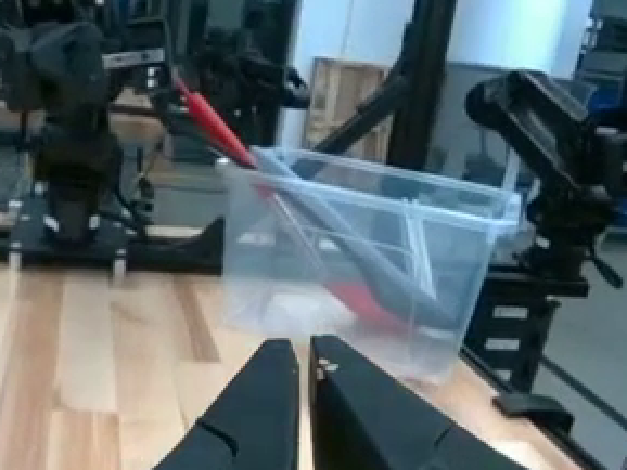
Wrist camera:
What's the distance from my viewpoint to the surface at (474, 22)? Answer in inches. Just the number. 190.4
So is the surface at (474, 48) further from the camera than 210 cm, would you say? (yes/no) yes
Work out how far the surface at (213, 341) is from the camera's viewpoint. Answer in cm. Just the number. 60.8
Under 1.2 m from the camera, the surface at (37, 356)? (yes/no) yes
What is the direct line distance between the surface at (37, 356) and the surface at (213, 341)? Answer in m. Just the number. 0.151
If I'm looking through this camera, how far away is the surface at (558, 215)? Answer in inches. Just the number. 35.5
